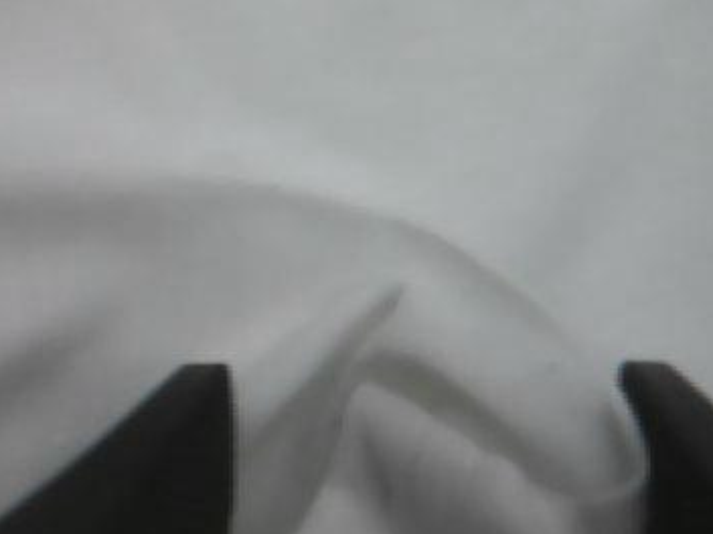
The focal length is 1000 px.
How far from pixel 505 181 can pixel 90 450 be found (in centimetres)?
7.9

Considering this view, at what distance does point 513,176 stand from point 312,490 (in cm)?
5.9

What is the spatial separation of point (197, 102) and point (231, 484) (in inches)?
2.19

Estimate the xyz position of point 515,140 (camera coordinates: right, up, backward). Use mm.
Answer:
(25, 20, -154)

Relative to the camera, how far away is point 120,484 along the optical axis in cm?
9.2

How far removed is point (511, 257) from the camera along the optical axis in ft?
0.51

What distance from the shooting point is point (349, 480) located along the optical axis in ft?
0.40

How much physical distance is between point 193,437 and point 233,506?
2.3 centimetres

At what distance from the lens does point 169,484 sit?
0.10 m

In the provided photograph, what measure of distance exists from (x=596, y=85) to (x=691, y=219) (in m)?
0.03

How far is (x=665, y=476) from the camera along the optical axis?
10.1 centimetres

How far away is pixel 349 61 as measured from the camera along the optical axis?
14.9 centimetres

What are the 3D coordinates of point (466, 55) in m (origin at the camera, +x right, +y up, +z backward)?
(0.017, 0.033, -0.152)

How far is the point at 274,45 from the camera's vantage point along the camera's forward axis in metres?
0.15

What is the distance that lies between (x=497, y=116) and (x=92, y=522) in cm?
9.1

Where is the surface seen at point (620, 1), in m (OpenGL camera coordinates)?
(0.042, 0.042, -0.154)

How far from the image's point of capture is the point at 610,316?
0.519 feet

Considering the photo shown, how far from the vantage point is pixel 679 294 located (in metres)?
0.16
